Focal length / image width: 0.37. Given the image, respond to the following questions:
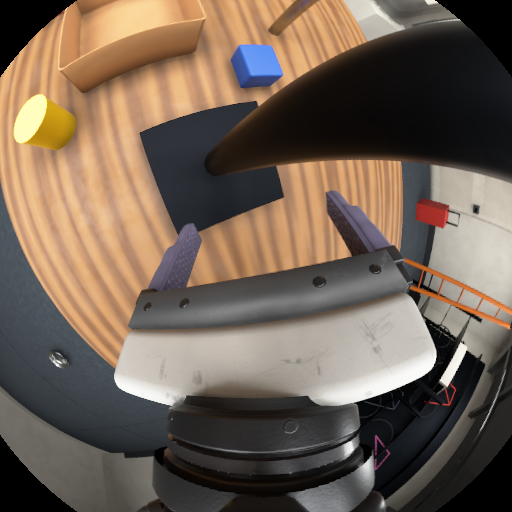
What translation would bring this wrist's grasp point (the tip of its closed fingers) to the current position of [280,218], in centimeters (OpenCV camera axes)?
(4.2, -3.7, 19.0)

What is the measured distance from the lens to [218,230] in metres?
0.302

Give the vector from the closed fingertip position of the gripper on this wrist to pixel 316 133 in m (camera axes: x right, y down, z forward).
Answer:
(0.017, -0.008, -0.099)

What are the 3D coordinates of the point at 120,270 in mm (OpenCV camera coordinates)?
(-224, 24, 254)

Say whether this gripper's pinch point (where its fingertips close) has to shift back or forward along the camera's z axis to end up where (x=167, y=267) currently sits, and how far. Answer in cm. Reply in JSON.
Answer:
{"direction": "back", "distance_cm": 3.7}

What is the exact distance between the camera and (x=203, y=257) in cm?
30.8

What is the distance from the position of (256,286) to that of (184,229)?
10.5cm

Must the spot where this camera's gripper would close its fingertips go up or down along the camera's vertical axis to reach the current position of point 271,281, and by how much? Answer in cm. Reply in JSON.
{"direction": "down", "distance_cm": 4.1}

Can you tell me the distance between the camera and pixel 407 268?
2.758 metres

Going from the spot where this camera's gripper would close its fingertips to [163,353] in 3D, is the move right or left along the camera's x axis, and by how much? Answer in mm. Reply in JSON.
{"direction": "left", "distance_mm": 33}

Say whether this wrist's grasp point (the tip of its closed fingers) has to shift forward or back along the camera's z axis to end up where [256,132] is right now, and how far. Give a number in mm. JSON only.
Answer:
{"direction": "back", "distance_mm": 70}

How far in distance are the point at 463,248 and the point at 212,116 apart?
4630mm

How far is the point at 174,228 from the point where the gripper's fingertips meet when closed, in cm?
17.8

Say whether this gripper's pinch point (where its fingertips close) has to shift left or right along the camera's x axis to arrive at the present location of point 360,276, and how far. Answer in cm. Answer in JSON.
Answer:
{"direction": "right", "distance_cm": 3.2}

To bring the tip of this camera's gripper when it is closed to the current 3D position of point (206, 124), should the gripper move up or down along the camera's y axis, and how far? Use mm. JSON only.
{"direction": "up", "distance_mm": 151}

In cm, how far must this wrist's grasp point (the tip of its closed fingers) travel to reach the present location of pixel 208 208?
13.5

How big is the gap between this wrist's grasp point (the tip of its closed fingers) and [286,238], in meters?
0.218

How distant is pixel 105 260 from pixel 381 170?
0.672 m

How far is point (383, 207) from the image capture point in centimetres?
46.4

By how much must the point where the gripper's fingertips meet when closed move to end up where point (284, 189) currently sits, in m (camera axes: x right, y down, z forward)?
(0.049, -0.088, 0.173)
